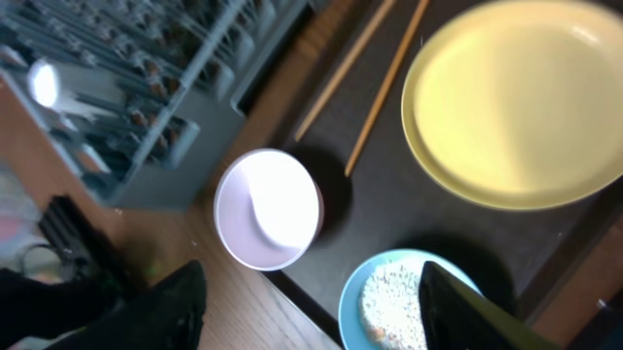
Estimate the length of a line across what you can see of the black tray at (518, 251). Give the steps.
Real size ≈ 30.6 cm
Edges: (308, 82), (549, 299)
Size in pixels = √((549 - 308)² + (299 - 82)²) = 324 px
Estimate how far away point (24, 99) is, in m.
0.416
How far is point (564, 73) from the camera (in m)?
0.267
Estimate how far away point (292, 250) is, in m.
0.333
